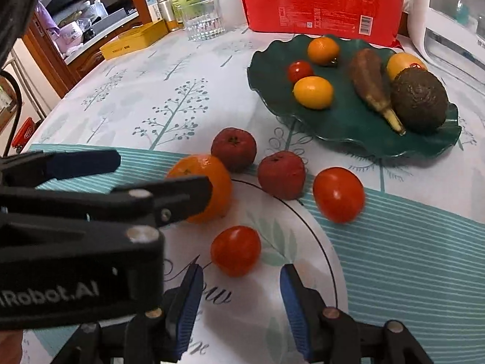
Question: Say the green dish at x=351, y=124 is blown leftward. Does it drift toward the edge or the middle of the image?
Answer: The middle

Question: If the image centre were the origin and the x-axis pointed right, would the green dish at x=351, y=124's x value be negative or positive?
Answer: Positive

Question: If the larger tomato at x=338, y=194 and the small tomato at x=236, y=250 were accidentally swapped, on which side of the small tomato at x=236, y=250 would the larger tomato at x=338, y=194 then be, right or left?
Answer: Left

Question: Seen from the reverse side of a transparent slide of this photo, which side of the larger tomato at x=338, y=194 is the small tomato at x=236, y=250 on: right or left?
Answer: Right

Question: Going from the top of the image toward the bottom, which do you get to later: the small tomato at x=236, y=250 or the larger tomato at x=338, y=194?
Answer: The small tomato

